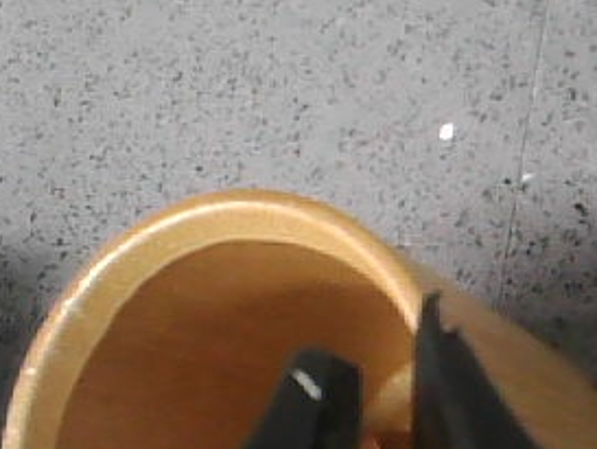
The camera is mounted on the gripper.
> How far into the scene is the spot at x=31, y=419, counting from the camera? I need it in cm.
18.9 cm
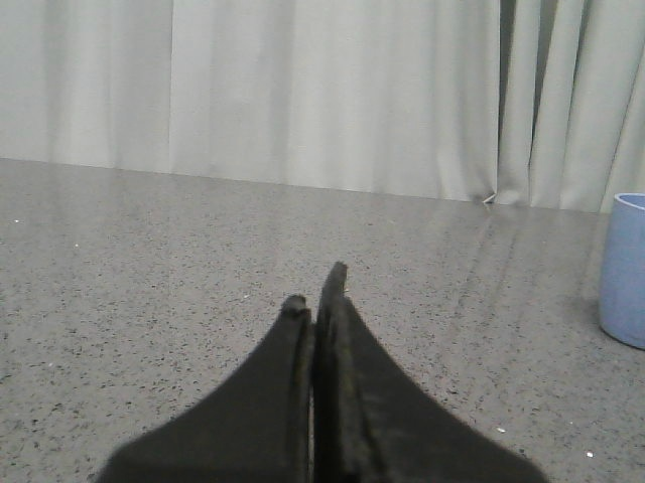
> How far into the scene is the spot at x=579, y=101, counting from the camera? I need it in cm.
77.7 cm
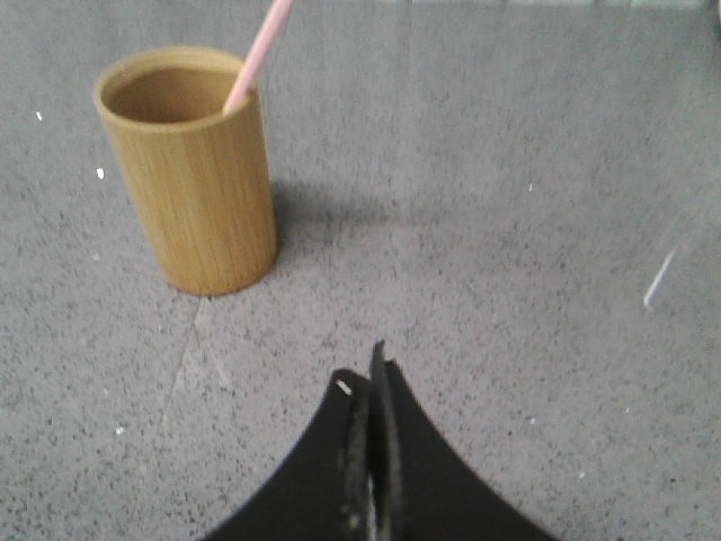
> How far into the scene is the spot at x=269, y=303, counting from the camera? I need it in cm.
35.4 cm
